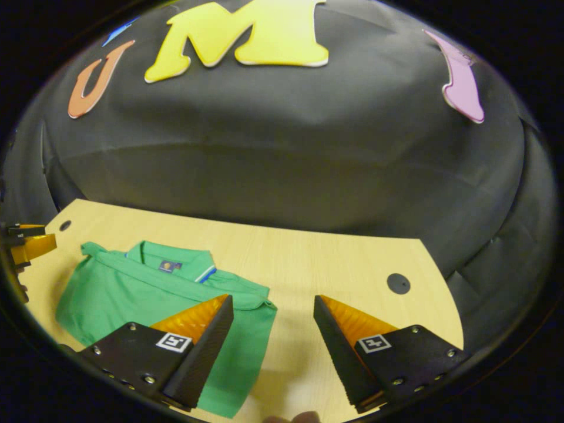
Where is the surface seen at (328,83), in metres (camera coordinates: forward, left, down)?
(0.232, -0.078, -0.236)

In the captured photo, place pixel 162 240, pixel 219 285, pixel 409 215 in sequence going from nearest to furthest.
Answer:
pixel 219 285
pixel 162 240
pixel 409 215

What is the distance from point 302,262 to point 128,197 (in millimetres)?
484

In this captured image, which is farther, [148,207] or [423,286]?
[148,207]

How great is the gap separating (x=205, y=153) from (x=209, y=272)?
0.242m

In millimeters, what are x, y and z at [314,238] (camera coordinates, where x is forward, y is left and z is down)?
(386, -67, 64)

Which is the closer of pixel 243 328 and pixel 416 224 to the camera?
pixel 243 328

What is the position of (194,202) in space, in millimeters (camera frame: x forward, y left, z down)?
(391, 197, -24)

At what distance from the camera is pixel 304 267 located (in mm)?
313

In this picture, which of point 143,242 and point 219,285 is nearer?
point 219,285

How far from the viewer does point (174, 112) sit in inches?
10.56

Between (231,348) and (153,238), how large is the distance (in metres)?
0.289

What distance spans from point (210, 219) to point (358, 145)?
36.0cm

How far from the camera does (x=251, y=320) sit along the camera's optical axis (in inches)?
8.39

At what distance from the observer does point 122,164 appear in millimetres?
328

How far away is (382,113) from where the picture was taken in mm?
249

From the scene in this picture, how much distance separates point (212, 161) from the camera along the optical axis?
1.080ft

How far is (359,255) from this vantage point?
349 millimetres

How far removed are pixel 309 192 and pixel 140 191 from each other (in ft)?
1.348

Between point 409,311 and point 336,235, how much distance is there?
0.795 feet

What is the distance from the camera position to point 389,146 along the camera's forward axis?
28.6 cm

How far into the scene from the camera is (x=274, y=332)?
200 millimetres

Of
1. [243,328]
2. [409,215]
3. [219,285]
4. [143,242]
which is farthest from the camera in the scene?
[409,215]
